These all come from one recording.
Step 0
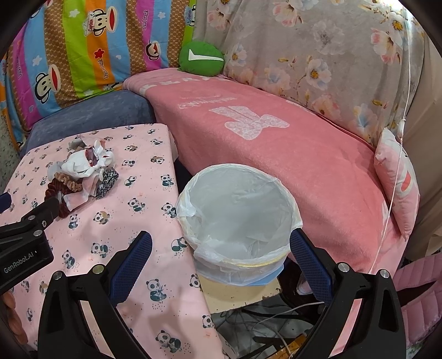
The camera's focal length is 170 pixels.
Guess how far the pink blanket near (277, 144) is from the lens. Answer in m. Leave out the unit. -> 0.473
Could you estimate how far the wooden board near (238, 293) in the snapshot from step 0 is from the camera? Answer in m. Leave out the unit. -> 0.425
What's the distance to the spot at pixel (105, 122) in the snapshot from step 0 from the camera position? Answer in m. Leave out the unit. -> 0.622
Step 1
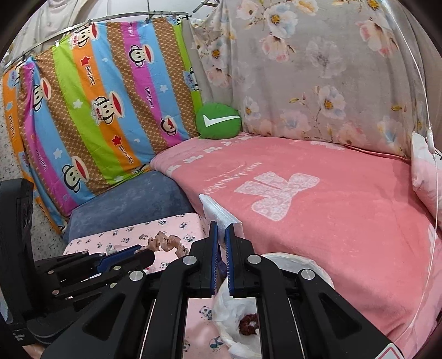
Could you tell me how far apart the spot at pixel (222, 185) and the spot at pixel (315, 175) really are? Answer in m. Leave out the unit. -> 0.352
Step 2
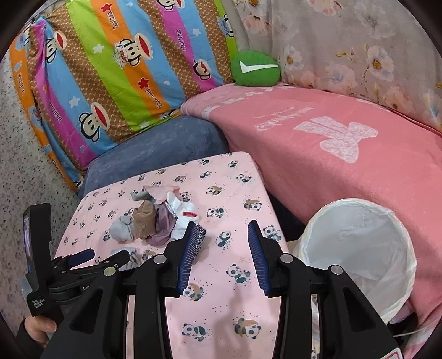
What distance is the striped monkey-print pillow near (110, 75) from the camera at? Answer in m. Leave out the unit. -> 0.622
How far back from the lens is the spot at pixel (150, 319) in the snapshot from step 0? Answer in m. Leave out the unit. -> 0.170
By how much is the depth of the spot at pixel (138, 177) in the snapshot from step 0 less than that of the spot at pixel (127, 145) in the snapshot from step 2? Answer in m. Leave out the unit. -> 0.484
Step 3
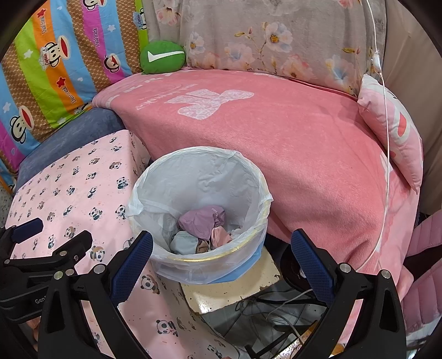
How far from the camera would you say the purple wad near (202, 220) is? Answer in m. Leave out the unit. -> 0.399
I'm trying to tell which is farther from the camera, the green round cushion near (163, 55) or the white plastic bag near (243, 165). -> green round cushion
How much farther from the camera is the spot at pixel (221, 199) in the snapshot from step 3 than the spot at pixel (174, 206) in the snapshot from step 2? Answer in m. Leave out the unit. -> 0.154
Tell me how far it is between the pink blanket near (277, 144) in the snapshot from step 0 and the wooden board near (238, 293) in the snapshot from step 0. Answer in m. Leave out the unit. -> 0.450
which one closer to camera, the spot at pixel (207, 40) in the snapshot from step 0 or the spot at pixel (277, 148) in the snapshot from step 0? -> spot at pixel (277, 148) in the snapshot from step 0
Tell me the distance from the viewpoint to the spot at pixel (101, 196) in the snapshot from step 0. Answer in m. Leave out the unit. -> 0.293
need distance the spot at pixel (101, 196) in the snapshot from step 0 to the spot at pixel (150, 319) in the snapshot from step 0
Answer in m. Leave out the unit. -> 0.257
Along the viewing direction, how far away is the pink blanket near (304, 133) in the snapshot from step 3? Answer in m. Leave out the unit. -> 0.360
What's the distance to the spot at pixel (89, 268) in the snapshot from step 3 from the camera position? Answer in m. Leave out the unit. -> 0.194
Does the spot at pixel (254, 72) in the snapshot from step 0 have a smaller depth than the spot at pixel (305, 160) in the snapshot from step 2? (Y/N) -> N
